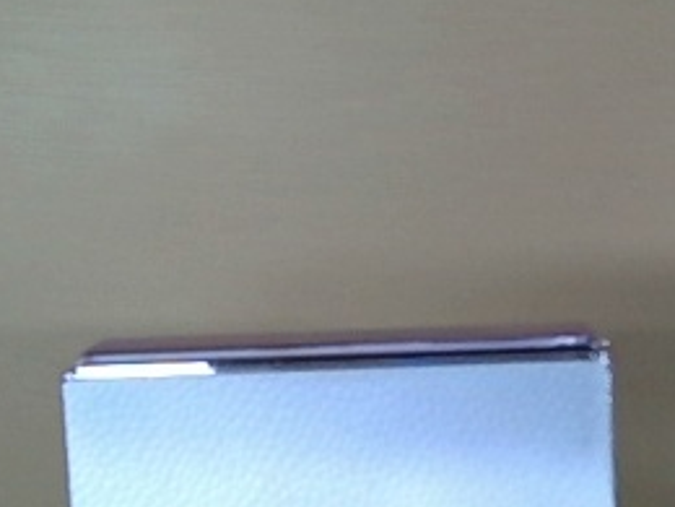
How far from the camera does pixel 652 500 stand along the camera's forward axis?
21.3cm

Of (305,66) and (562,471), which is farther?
(305,66)

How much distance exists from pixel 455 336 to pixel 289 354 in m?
0.023

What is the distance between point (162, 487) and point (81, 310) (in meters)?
0.096

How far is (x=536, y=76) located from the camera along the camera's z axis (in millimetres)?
210

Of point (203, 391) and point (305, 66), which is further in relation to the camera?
point (305, 66)

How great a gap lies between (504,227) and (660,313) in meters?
0.038

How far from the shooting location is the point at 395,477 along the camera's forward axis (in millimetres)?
135

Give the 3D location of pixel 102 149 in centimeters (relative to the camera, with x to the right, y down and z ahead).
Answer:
(-5.1, -2.3, 22.4)

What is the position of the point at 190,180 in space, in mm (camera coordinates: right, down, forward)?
(-31, -16, 222)

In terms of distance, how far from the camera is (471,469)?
0.134 meters

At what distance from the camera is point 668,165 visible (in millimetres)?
208

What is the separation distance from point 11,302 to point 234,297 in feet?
0.164

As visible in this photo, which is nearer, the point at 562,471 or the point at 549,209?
the point at 562,471

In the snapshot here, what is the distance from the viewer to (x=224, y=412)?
13.7cm

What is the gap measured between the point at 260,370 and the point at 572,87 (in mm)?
107

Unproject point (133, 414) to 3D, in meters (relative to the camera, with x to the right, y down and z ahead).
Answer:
(-0.027, 0.022, 0.139)

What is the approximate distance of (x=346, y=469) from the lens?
13.6 cm

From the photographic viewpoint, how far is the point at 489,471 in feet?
0.439

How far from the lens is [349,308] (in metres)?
0.219

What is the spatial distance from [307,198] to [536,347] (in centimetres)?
9.4
